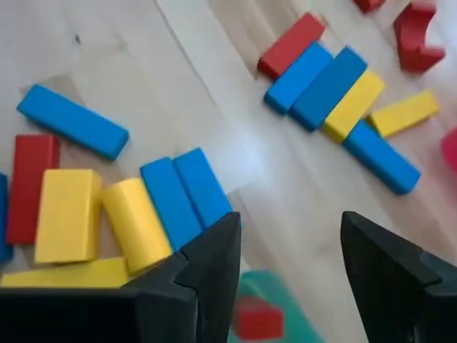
**is the gripper right of the yellow block at [140, 234]**
Yes

**Can you confirm the red block at [37, 147] lies to the right of the end effector?**
No

**To point directly at the yellow block at [140, 234], which way does the arm need to shift in the wrist camera view, upward or downward?**
Down

**How far should I advance the hand so its fingertips are level with the red block at [37, 147]?**
Approx. 11.3 centimetres

**How much does the wrist need to advance for the fingertips to be even with the yellow block at [140, 234]?**
Approx. 8.2 centimetres

